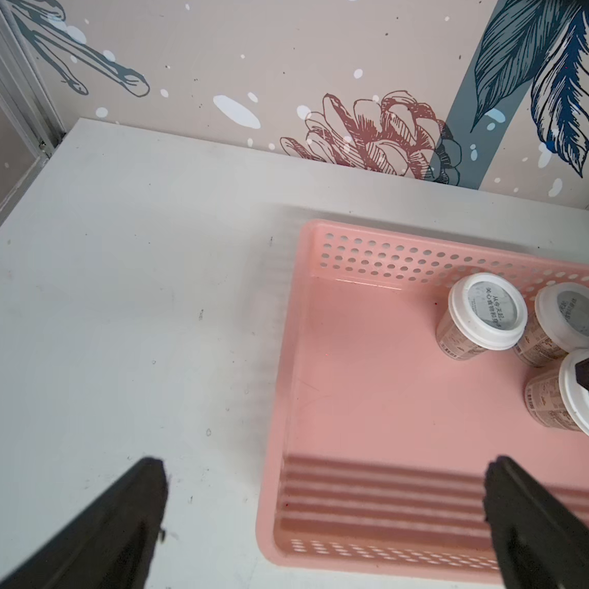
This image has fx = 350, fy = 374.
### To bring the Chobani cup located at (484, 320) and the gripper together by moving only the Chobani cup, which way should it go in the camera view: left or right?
Left.

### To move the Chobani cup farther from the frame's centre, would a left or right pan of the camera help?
Left.

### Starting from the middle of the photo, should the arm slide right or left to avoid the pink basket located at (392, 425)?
Left.

